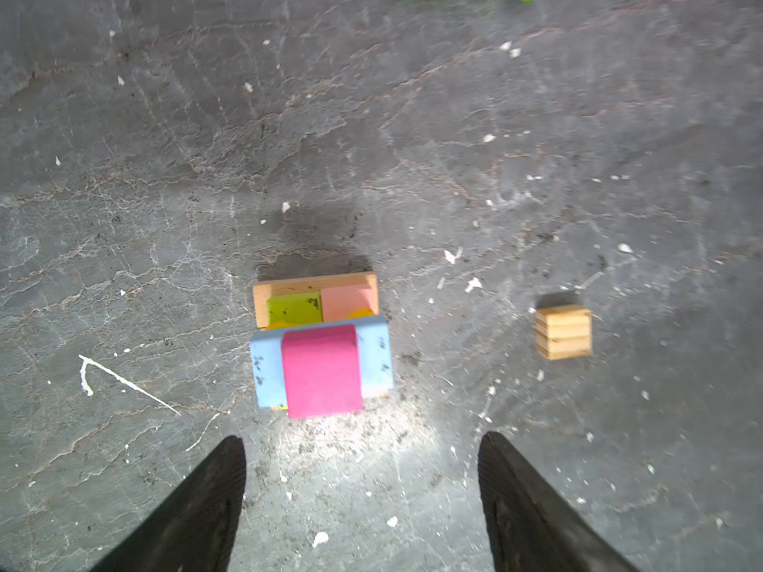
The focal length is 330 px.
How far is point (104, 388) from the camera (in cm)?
21.0
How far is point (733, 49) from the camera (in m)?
0.224
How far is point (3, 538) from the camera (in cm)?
21.4
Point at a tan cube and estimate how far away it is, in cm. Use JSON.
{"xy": [565, 323], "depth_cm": 21.8}
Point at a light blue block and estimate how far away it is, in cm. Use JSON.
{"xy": [371, 326], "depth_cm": 14.4}
